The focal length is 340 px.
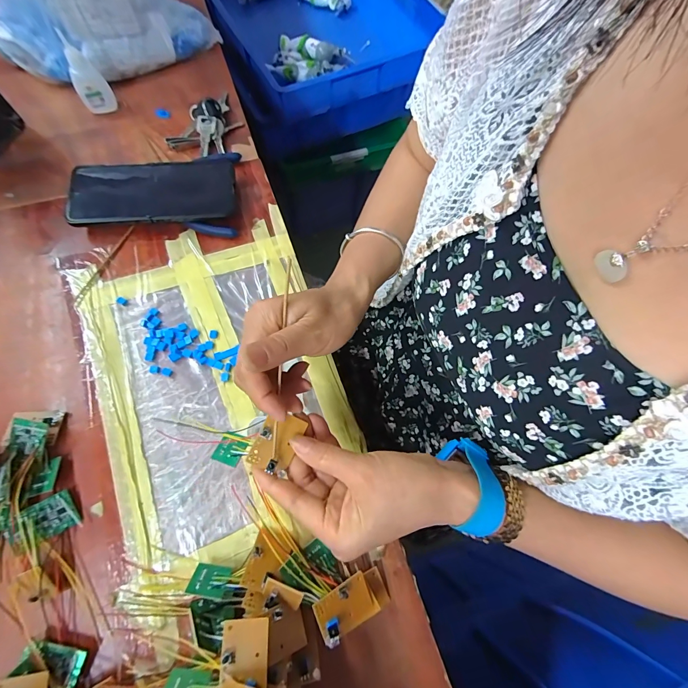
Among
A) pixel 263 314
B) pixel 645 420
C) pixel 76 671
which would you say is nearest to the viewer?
pixel 645 420

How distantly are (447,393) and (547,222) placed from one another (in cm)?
17.1

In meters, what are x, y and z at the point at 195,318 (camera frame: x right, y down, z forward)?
(-0.155, -0.026, 0.358)

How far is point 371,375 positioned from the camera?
411 mm

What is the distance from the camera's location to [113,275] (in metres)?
0.374

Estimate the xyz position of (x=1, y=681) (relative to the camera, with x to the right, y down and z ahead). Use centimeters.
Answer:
(-23.6, 23.3, 23.6)

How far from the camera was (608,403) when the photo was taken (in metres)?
0.175

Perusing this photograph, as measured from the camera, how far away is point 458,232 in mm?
226

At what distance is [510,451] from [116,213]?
0.444 m

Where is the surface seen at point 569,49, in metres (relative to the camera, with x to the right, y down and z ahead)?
(0.107, -0.139, 0.162)

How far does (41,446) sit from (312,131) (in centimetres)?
84.0

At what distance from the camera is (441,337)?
0.257 meters

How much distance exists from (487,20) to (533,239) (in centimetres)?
13.8

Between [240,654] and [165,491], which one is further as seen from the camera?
[165,491]

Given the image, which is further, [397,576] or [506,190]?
[397,576]

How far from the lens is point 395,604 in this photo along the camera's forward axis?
11.42 inches

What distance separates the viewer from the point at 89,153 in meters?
0.425

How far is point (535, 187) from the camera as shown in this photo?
0.186m

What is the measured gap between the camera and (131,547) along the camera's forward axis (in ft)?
0.957

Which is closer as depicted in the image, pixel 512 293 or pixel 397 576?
pixel 512 293

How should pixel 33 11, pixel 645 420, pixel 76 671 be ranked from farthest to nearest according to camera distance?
pixel 33 11 → pixel 76 671 → pixel 645 420

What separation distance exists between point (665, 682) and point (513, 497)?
344 millimetres

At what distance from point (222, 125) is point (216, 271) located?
0.685ft
